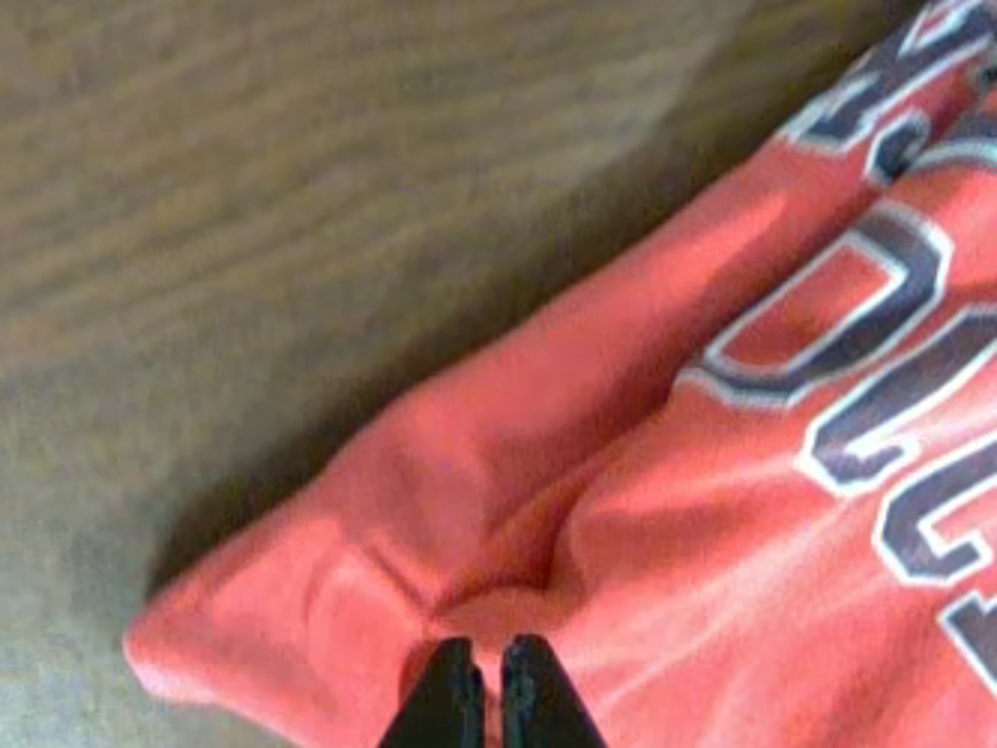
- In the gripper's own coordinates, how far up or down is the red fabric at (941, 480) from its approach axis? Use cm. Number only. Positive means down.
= 2.7
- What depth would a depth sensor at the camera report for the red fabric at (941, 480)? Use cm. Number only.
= 17.5
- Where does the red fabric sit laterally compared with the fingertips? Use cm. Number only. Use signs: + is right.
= 8.0
